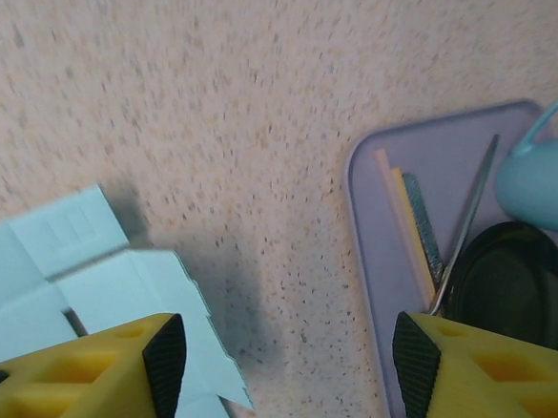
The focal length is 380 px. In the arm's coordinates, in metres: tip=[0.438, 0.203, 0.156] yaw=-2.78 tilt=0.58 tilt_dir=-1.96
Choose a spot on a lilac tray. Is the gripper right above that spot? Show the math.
Lilac tray: pixel (443, 148)
Where the gripper would land: (191, 241)
Gap right in the image ≈ 0.197 m
Gap up in the image ≈ 0.059 m
Image right, in the arm's axes = (cos(yaw), sin(yaw)) = (cos(-2.78), sin(-2.78)) = (-0.935, -0.354)
Image up, in the arm's axes = (-sin(yaw), cos(yaw)) = (0.354, -0.935)
Move = gap right * image right + gap up * image up = 0.197 * (-0.935, -0.354) + 0.059 * (0.354, -0.935) = (-0.163, -0.125) m
Target = tip + move = (0.438, 0.203) + (-0.163, -0.125) = (0.275, 0.078) m
Length of the move = sqrt((-0.163)^2 + (-0.125)^2) = 0.205 m
Lined up (within 0.02 m)? 0.205 >= 0.02, so no
